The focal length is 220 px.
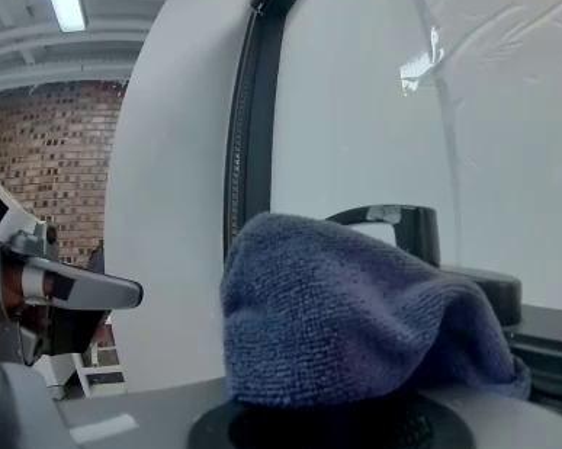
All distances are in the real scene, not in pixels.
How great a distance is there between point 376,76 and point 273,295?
0.258 metres

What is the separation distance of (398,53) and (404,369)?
27.2 cm

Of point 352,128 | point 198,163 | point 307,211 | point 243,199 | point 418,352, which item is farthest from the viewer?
point 198,163

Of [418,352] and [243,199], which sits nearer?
[418,352]

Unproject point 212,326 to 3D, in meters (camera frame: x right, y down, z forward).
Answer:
(-0.178, 0.245, 0.519)

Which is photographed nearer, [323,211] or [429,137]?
[429,137]

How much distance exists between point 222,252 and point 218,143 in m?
0.276

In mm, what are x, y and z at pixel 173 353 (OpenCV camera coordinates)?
(-279, 303, 482)

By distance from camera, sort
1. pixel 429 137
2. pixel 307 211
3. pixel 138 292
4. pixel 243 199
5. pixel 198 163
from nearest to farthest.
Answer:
pixel 429 137 < pixel 138 292 < pixel 307 211 < pixel 243 199 < pixel 198 163

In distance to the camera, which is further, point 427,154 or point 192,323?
point 192,323

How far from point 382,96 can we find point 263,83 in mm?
421

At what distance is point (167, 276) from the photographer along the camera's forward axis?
502mm

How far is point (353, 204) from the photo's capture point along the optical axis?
0.776ft

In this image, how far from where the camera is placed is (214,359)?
1.673 feet

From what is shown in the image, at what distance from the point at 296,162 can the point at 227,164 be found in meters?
0.215

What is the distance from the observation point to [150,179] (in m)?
0.509

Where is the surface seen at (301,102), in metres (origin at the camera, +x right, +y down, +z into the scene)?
(0.030, -0.226, 0.391)

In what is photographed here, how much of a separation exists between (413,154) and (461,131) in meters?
0.045

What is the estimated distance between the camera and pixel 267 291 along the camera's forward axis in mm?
68

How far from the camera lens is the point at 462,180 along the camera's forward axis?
0.121 m

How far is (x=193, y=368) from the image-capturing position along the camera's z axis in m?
0.492

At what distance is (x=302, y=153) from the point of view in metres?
0.365

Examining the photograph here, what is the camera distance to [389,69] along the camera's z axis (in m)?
0.192
